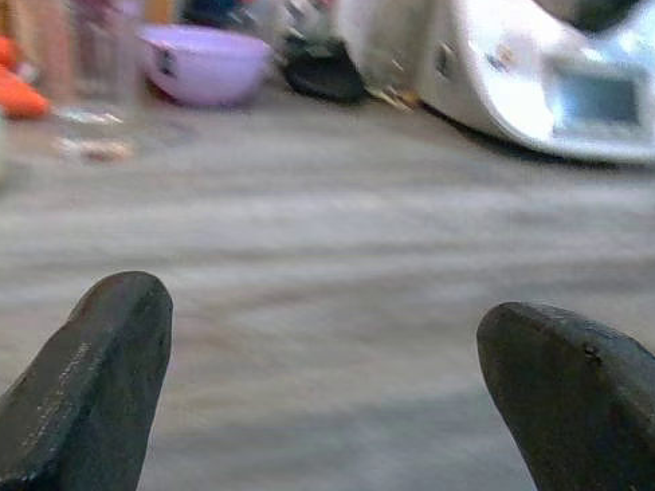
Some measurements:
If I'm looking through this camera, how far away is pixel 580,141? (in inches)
22in.
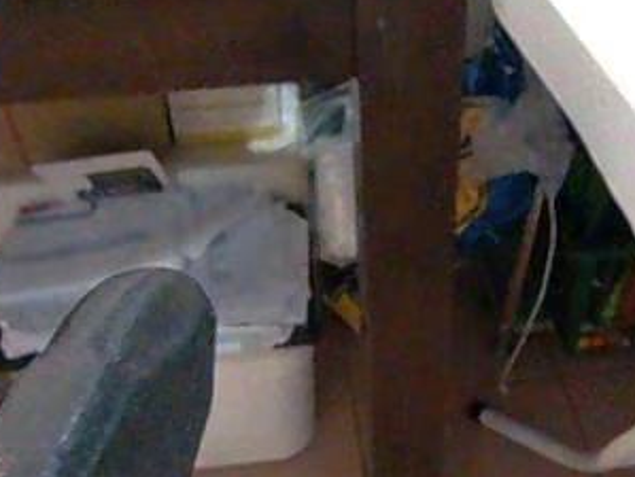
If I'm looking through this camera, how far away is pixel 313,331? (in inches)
36in.
